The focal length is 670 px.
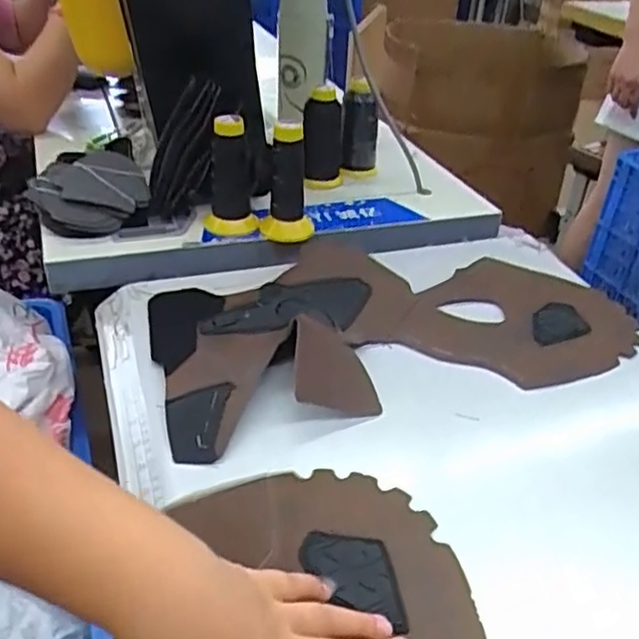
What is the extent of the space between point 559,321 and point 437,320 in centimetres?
11.9

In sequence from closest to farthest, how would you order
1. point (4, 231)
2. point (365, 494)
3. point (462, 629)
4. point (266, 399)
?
1. point (462, 629)
2. point (365, 494)
3. point (266, 399)
4. point (4, 231)

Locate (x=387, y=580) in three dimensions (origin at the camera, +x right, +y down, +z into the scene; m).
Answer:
(0.043, 0.165, 0.413)

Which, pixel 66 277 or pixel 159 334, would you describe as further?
pixel 66 277

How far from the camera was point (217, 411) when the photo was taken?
51.8 cm

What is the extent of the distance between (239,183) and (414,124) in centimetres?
151.5

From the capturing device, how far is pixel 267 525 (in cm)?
43.3

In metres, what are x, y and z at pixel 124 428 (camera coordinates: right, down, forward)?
(-0.155, 0.087, 0.535)

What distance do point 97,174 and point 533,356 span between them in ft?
1.63

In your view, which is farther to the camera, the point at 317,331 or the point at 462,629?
the point at 317,331

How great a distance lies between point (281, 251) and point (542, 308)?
278 mm

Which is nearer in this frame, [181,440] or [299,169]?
[181,440]

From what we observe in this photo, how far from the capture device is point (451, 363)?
0.60m

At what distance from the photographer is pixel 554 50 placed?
2.02 m

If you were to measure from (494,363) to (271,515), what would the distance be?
0.27 meters

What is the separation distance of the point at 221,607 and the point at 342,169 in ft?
2.19

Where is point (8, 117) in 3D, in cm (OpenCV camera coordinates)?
(-41.1, -26.7, 92.1)

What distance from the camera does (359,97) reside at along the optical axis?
860 mm

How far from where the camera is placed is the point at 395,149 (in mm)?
905

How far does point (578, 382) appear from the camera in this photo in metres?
0.59

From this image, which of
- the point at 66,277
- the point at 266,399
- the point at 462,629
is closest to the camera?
the point at 462,629

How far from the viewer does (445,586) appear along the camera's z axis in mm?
416

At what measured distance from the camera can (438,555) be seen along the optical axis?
1.426 ft
